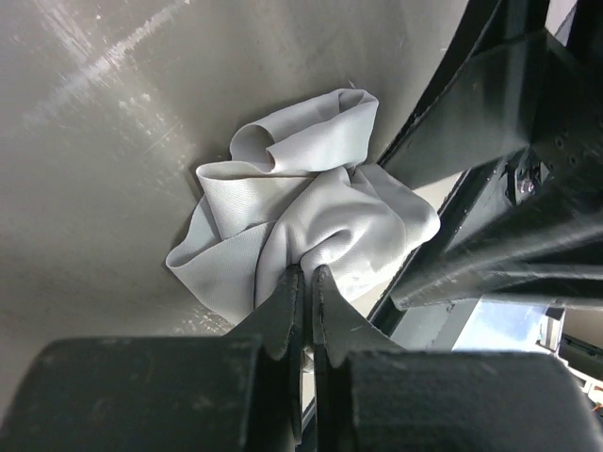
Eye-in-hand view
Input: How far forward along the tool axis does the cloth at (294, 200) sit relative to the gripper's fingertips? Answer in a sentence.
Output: The forward offset of the cloth at (294, 200) from the gripper's fingertips along the approach axis is 1.1 centimetres.
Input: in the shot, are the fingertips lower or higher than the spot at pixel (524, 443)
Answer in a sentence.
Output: In the shot, the fingertips appear higher than the spot at pixel (524, 443).
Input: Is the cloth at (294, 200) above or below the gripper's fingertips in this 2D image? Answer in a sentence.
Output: The cloth at (294, 200) appears above the gripper's fingertips in the 2D image.
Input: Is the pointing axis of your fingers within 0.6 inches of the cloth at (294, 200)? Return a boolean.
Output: False
